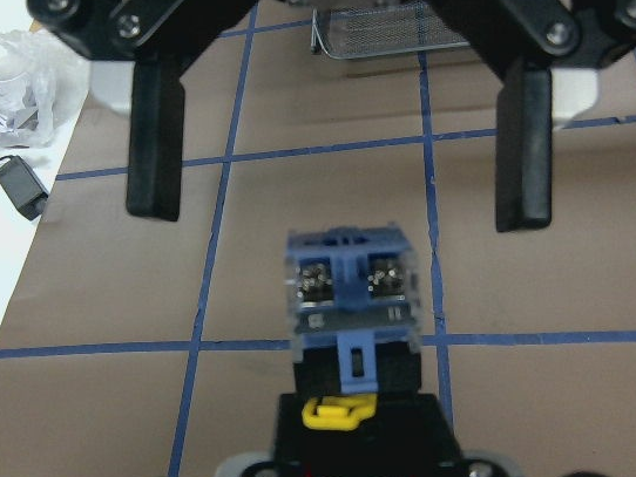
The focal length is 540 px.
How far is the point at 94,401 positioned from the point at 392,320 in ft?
1.635

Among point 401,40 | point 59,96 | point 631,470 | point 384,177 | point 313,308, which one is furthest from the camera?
point 59,96

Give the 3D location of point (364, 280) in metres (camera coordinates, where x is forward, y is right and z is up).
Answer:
(0.125, 0.011, -0.010)

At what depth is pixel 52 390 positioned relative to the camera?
0.551 m

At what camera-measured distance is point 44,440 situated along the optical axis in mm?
526

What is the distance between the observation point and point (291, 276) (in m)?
0.128

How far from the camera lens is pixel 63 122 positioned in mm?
825

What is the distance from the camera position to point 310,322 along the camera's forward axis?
0.120 m

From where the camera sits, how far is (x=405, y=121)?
0.633 metres

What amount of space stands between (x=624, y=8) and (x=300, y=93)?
59.3 cm

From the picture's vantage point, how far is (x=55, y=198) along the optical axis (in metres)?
0.689

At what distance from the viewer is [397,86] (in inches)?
26.14

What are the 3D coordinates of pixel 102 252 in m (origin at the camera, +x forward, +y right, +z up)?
(0.629, -0.250, -0.016)

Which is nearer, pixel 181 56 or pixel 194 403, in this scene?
pixel 181 56

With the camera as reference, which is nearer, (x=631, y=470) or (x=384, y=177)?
(x=631, y=470)

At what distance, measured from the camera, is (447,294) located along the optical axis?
514 mm

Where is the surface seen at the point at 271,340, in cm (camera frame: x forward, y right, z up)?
(52.9, -4.5, -9.9)

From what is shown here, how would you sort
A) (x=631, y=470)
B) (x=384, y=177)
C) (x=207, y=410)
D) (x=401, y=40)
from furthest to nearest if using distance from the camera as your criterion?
(x=401, y=40), (x=384, y=177), (x=207, y=410), (x=631, y=470)

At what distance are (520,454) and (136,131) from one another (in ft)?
1.362

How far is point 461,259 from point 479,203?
68 millimetres

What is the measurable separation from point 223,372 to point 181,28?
1.419ft

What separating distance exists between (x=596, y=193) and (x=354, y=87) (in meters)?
0.306
